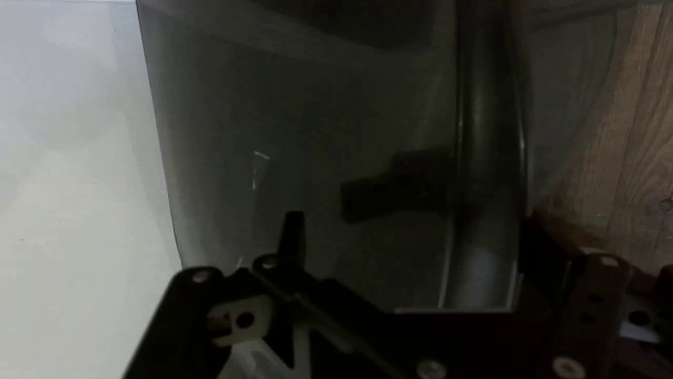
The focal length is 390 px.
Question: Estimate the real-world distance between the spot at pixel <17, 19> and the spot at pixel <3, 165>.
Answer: 11.4 cm

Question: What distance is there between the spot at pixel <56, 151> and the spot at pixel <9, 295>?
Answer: Around 13.3 cm.

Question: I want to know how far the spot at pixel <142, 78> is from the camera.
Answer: Estimated at 37.2 cm.

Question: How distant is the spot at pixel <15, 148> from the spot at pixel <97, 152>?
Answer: It comes to 5.9 cm.

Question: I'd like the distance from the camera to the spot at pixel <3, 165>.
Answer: Its depth is about 31.1 cm.

